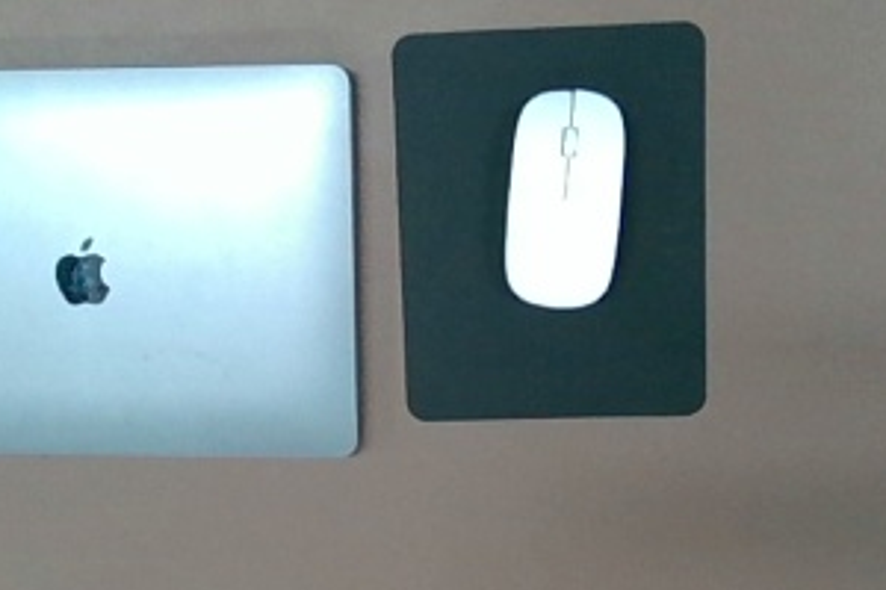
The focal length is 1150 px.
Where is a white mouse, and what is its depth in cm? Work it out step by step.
Location: (568, 137)
Endpoints: (556, 309), (574, 88)
Apparent span = sqrt((574 - 556)^2 + (309 - 88)^2) = 222 px
True span: about 11.6 cm
Depth = focal length * true span / apparent span = 1150 * 11.6 / 222 = 60.1 cm
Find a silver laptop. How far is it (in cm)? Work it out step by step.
Location: (78, 258)
Endpoints: (76, 72), (83, 453)
Apparent span = sqrt((83 - 76)^2 + (453 - 72)^2) = 381 px
True span: about 21.0 cm
Depth = focal length * true span / apparent span = 1150 * 21.0 / 381 = 63.4 cm
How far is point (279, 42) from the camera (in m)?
0.610
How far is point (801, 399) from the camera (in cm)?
62.7
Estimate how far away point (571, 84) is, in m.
0.605
